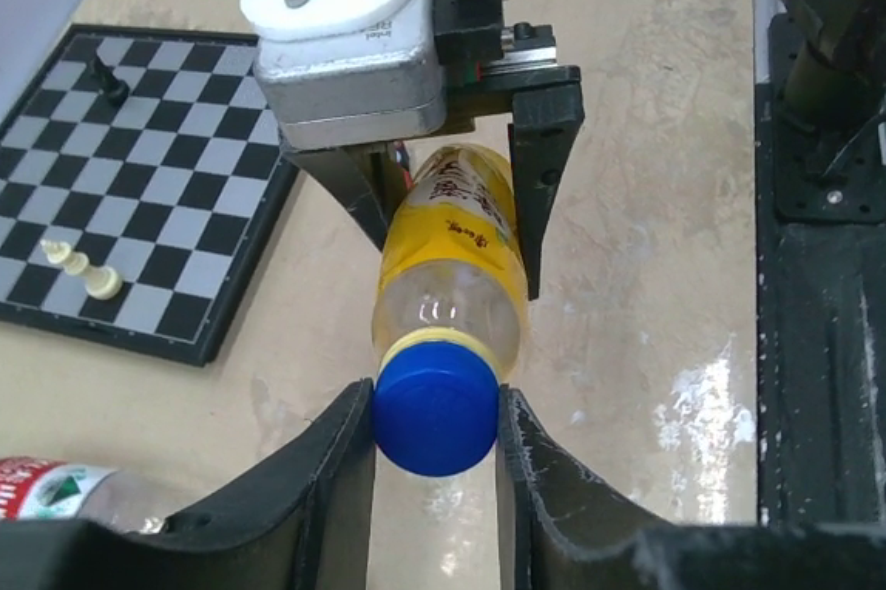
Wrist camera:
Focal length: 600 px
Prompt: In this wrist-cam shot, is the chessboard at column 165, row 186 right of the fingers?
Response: no

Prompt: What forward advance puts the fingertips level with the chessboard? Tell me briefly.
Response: 32.1 cm along the approach axis.

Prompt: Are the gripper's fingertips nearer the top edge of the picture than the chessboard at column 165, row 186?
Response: No.

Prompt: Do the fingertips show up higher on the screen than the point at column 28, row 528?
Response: Yes.

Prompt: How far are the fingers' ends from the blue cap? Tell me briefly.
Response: Close to 0.7 cm.

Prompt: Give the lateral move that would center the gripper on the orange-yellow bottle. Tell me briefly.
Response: From here, 0.3 cm right.

